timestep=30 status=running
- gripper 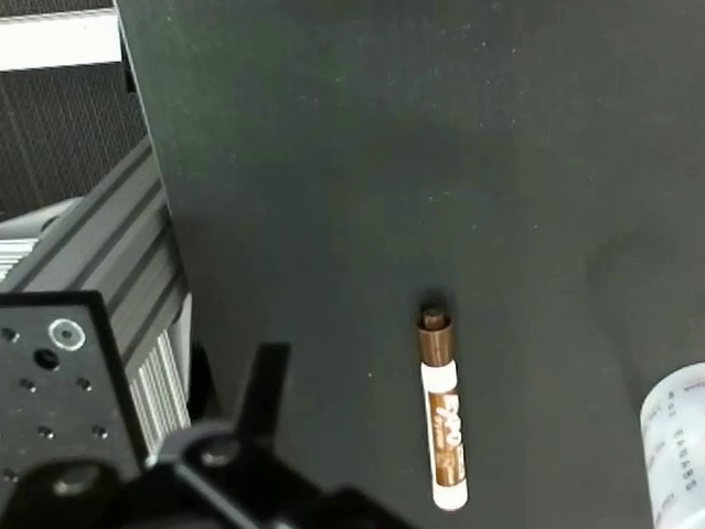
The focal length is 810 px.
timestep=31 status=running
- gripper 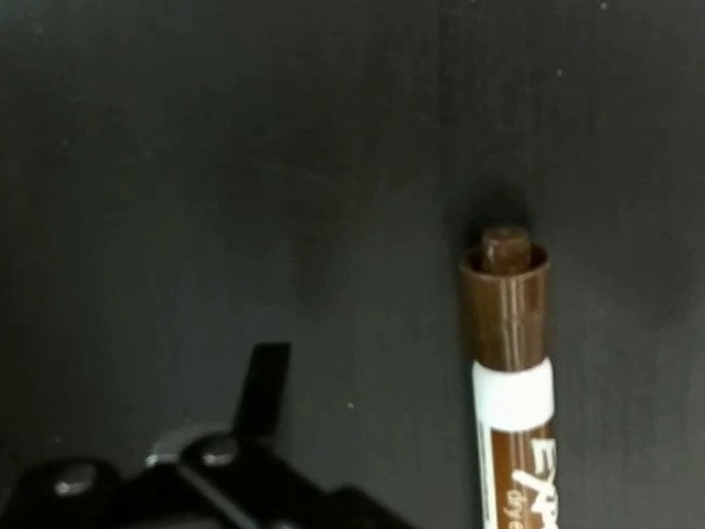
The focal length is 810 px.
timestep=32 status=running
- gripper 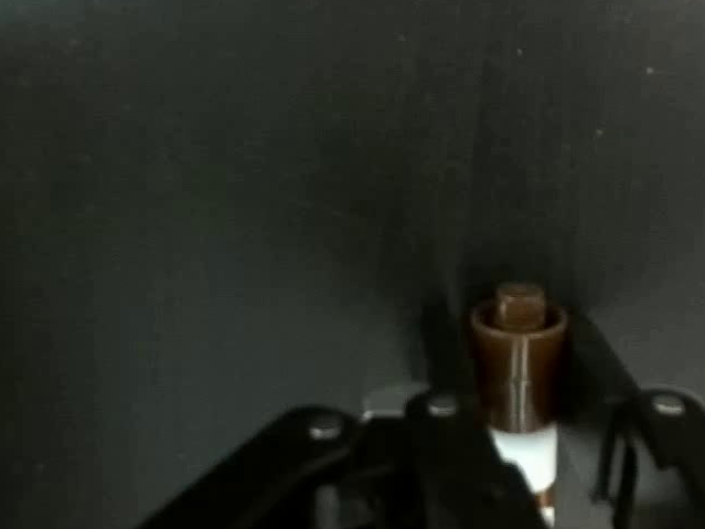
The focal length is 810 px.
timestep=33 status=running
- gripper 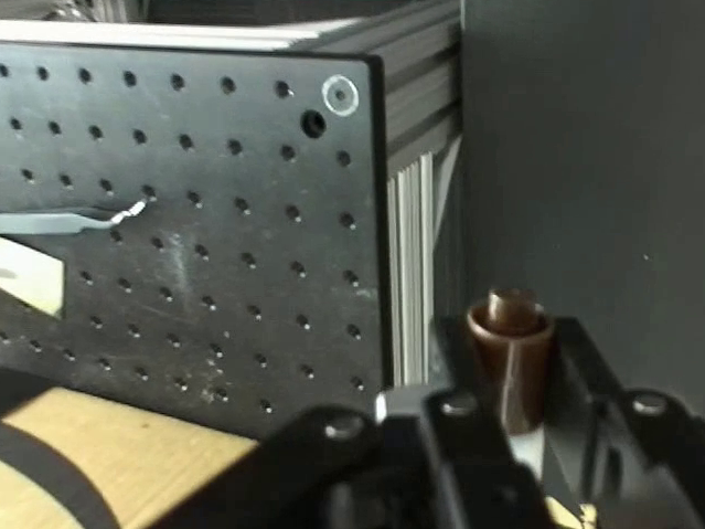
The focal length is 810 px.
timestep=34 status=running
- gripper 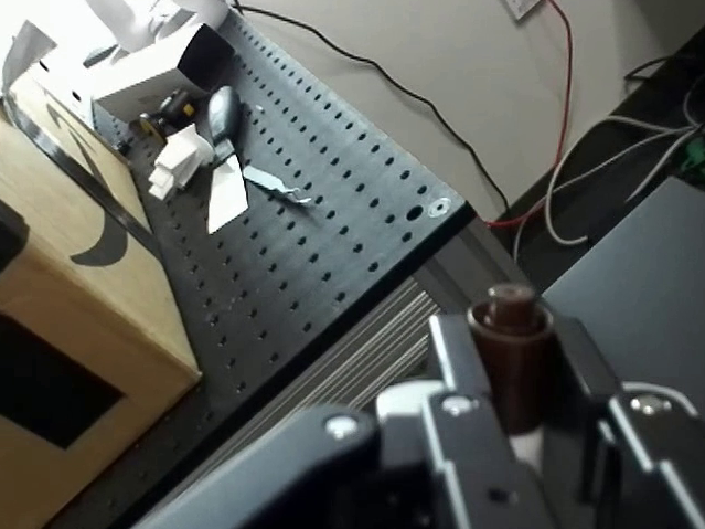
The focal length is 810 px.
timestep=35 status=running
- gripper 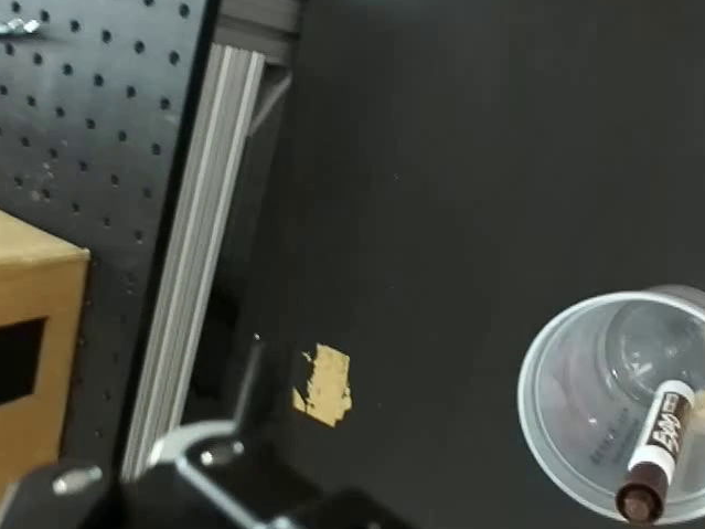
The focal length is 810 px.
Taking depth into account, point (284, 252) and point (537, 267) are six inches apart.
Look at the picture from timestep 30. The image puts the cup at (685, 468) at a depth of fourteen inches.
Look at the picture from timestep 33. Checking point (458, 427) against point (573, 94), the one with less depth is point (458, 427).
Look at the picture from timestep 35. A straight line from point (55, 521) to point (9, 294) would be fourteen inches long.
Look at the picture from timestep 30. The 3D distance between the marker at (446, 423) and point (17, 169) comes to thirty-four inches.
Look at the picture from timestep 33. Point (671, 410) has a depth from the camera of five inches.
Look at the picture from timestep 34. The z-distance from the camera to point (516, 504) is four inches.
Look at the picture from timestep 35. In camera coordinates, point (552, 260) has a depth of seventeen inches.
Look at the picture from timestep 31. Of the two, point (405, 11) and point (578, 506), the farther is point (578, 506).
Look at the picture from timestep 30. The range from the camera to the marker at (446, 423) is seventeen inches.
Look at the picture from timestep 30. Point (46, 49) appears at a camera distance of thirty-five inches.
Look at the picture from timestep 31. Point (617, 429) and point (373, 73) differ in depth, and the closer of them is point (373, 73).
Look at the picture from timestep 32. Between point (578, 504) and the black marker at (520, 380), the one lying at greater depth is point (578, 504).
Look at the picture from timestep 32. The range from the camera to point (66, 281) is seven inches.
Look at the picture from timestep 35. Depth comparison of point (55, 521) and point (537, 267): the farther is point (537, 267).
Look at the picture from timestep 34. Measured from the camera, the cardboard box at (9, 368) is seventeen inches away.
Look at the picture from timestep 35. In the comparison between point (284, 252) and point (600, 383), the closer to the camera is point (600, 383).
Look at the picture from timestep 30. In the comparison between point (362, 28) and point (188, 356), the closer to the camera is point (362, 28).
